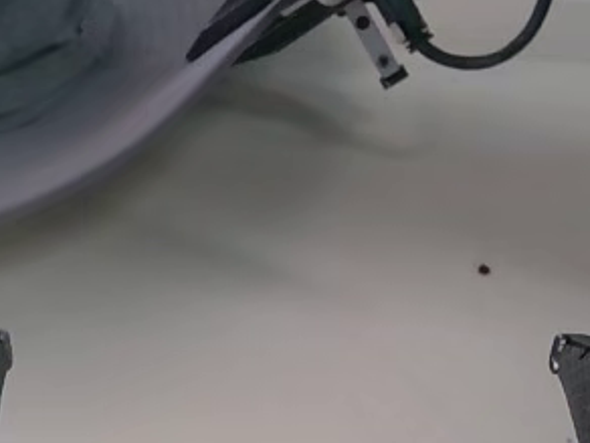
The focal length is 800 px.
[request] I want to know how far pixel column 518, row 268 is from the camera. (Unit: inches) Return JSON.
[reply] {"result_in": 13.5}
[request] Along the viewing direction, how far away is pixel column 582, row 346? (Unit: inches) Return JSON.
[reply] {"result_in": 4.0}
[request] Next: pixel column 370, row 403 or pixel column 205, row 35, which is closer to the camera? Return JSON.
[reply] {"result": "pixel column 370, row 403"}
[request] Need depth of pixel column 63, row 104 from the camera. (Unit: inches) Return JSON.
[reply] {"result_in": 14.7}
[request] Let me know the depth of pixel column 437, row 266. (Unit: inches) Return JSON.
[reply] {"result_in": 13.3}
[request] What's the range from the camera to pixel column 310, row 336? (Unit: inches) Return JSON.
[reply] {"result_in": 12.1}
